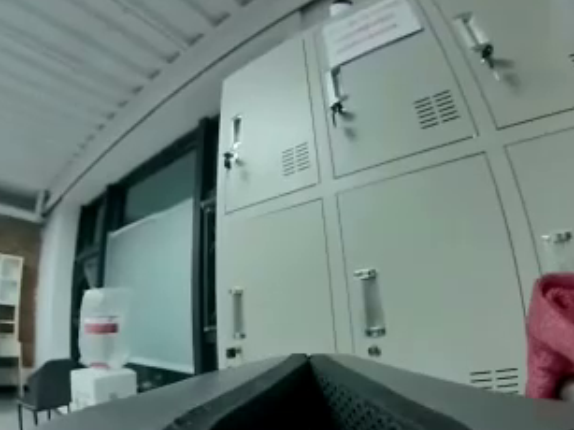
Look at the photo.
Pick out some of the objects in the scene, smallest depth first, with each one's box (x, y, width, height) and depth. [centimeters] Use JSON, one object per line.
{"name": "gray metal locker", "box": [338, 155, 187, 236], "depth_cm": 39.4}
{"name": "gray metal locker", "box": [217, 200, 120, 166], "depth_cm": 54.1}
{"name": "gray metal locker", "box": [219, 37, 101, 176], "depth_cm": 63.8}

